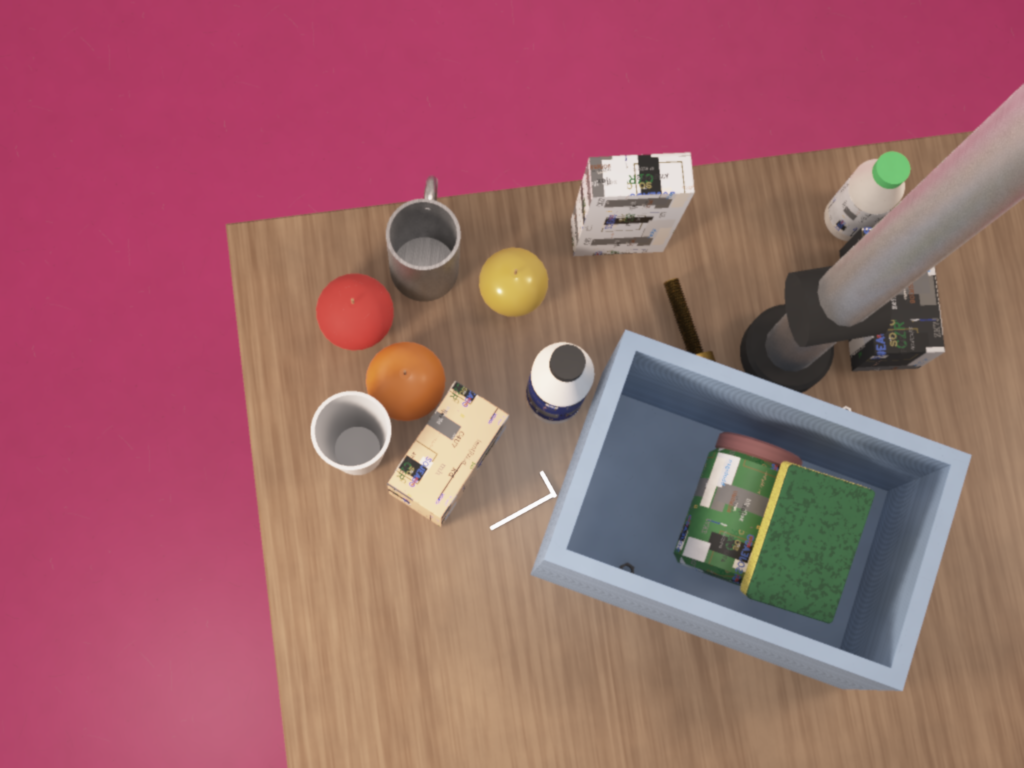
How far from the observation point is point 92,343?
221.0cm

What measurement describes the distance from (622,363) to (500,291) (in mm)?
176

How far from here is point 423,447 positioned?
123.6 cm

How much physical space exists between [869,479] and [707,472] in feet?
0.62

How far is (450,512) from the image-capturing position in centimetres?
129.6

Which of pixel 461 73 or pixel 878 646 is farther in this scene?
pixel 461 73

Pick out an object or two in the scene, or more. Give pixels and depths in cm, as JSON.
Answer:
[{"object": "sponge", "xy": [807, 542], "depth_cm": 114.5}, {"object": "mug", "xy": [423, 246], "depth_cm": 134.4}]

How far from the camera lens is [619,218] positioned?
1.25 metres

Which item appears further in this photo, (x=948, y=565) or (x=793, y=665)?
(x=948, y=565)

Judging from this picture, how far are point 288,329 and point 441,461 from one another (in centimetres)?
21.0

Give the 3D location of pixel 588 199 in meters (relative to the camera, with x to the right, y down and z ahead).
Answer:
(0.065, -0.158, 1.215)

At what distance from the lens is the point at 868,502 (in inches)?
45.16

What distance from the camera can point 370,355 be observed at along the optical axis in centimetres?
132.4

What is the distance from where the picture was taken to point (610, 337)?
1340mm

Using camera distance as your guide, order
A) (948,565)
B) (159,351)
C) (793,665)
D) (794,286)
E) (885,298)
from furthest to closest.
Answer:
(159,351)
(948,565)
(793,665)
(794,286)
(885,298)

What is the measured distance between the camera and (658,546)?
1.30 meters

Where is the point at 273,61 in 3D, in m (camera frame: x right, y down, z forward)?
(-0.389, -0.526, 2.320)

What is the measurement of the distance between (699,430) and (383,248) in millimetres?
343
